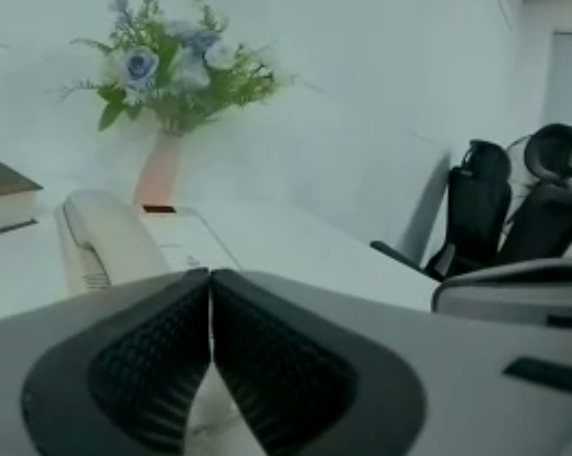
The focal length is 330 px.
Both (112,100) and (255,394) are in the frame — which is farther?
(112,100)

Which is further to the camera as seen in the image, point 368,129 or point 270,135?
point 368,129

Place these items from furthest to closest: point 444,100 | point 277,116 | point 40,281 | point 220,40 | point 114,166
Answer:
point 444,100 > point 277,116 > point 114,166 > point 220,40 > point 40,281

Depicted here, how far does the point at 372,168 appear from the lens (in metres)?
1.15

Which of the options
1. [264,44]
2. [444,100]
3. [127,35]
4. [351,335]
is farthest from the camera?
[444,100]

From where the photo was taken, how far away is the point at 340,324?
8.5 cm

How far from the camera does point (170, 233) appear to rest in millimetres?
311

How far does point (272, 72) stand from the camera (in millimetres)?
456

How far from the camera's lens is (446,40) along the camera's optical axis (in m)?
1.26

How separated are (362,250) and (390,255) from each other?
20.94 inches

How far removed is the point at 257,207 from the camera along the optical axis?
0.76 meters

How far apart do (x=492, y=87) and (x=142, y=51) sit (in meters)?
2.35

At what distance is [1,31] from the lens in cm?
29.6

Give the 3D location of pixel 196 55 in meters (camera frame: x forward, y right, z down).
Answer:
(0.352, -0.105, -0.208)

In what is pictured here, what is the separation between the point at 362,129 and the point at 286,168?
1.087ft

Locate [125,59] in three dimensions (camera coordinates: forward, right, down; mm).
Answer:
(286, -168, -172)

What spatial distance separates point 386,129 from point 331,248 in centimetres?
64.4

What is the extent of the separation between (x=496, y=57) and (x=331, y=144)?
177.2 centimetres

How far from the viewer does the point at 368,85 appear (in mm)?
954

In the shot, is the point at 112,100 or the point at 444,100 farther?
the point at 444,100

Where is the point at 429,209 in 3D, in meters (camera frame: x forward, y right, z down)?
(1.723, 0.731, -0.065)

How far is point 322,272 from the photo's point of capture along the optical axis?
537 mm

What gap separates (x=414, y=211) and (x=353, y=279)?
3.762ft
